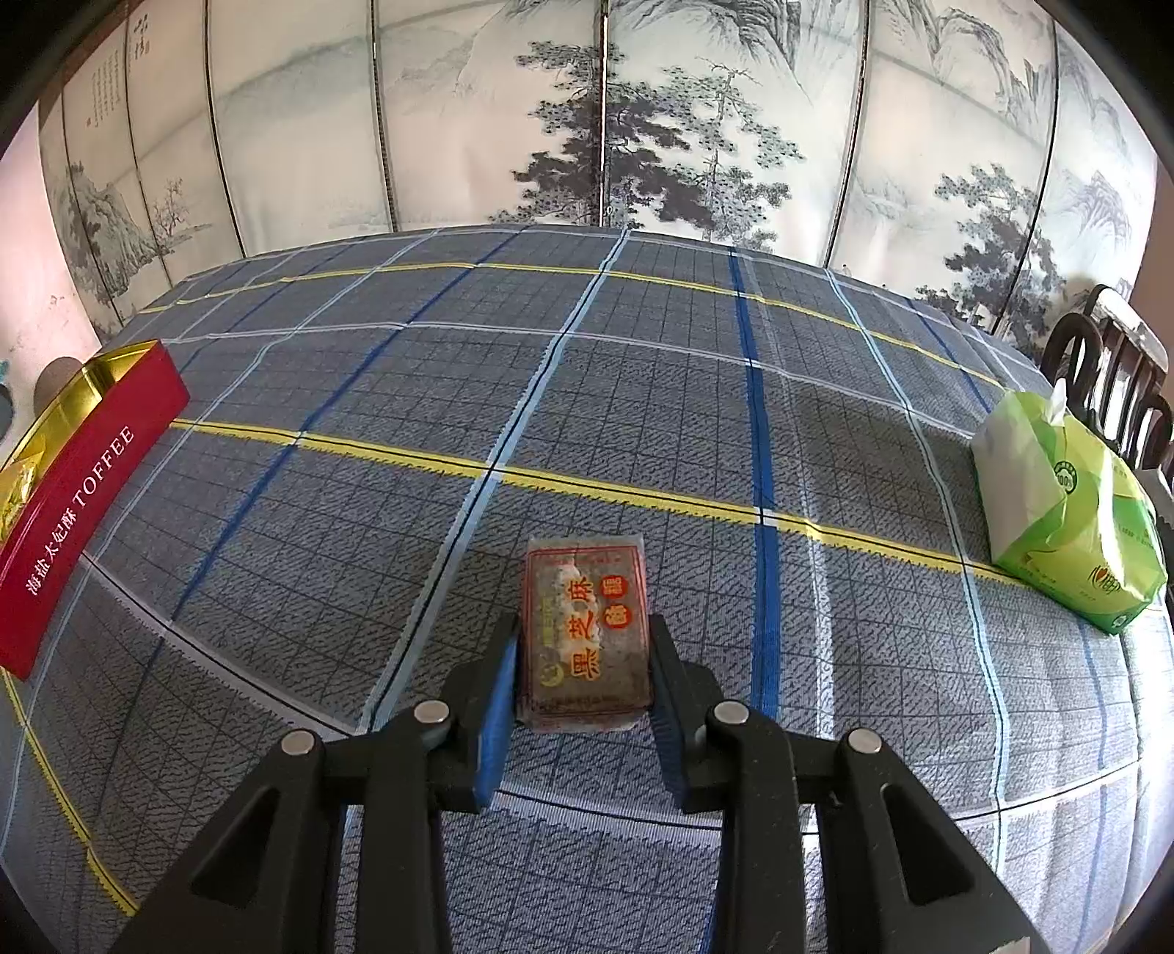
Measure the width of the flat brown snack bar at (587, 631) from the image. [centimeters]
3.0 centimeters wide.
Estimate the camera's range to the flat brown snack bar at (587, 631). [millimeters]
The depth is 104 millimeters.
